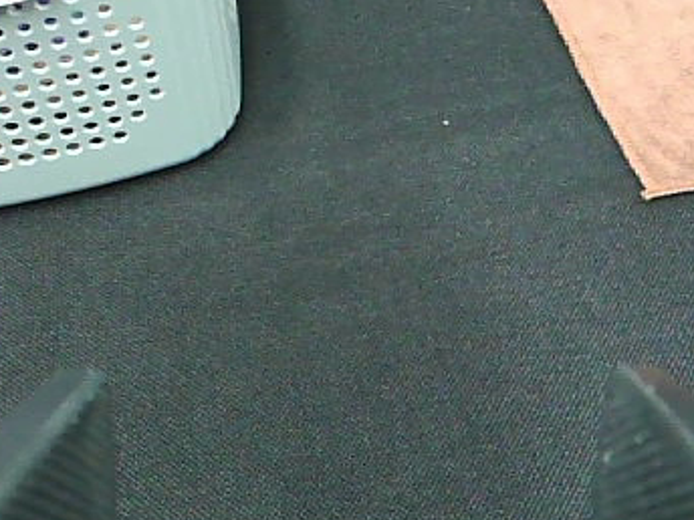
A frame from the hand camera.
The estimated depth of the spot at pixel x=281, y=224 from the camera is 46 cm.
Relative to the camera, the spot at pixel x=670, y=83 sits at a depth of 50 cm.
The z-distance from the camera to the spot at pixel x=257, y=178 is 47 cm.
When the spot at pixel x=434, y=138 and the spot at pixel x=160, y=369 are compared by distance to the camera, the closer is the spot at pixel x=160, y=369.
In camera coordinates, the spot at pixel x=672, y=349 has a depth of 41 cm.
